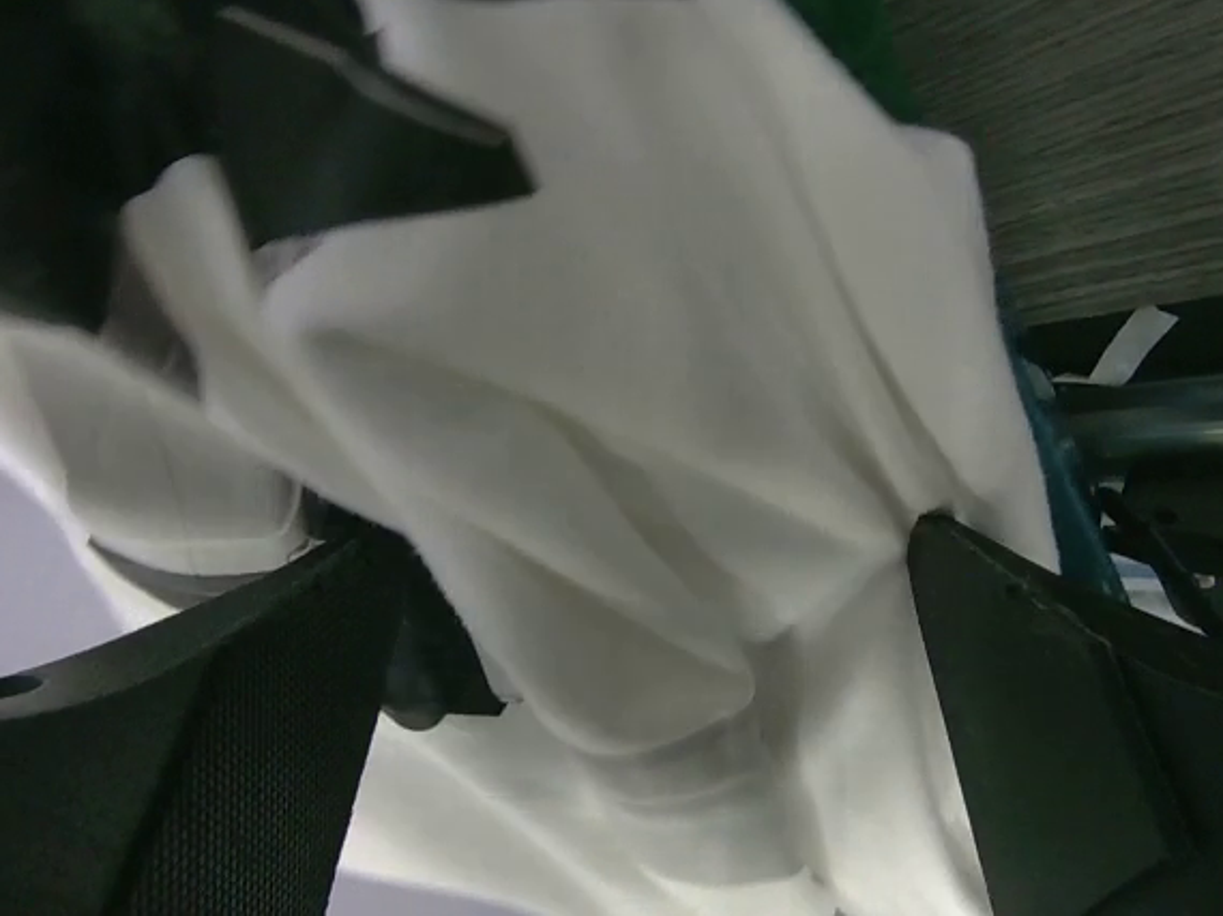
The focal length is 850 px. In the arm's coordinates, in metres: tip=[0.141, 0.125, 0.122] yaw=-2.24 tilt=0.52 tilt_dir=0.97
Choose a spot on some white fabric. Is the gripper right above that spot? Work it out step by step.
White fabric: at (659, 400)
Spot straight below the gripper: (669, 509)
Offset right in the picture ≈ 0.002 m
Offset up in the picture ≈ 0.039 m
Picture right, in the arm's axes = (cos(yaw), sin(yaw)) = (cos(-2.24), sin(-2.24)) = (-0.620, -0.784)
Picture up, in the arm's axes = (-sin(yaw), cos(yaw)) = (0.784, -0.620)
Move = offset right × picture right + offset up × picture up = 0.002 × (-0.620, -0.784) + 0.039 × (0.784, -0.620) = (0.029, -0.026) m
Target = tip + move = (0.141, 0.125) + (0.029, -0.026) = (0.170, 0.099) m
Length of the move = √(0.029² + (-0.026)²) = 0.039 m
Lined up (within 0.02 m)? 0.039 ≥ 0.02, so no
